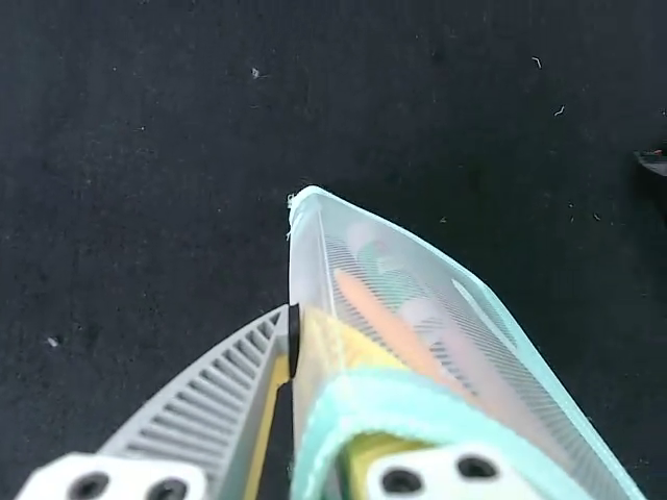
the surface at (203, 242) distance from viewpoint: 208mm
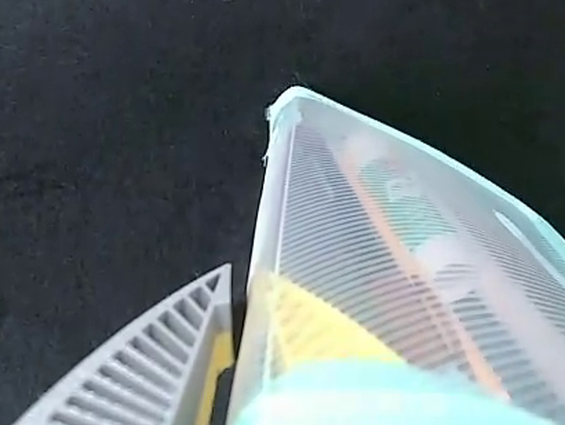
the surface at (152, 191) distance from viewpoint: 198mm
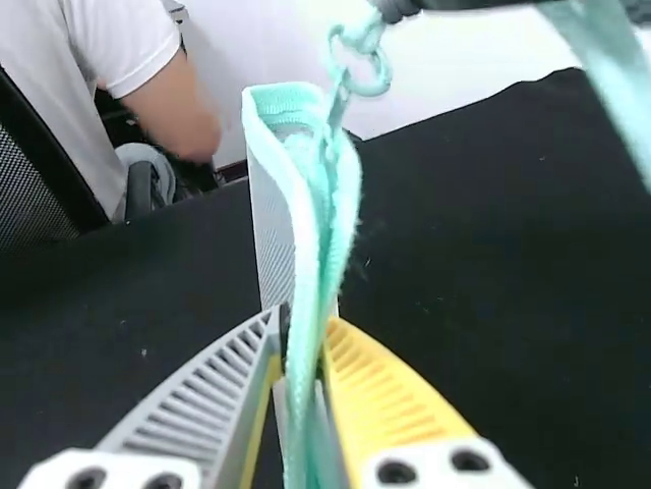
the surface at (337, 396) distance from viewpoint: 98mm
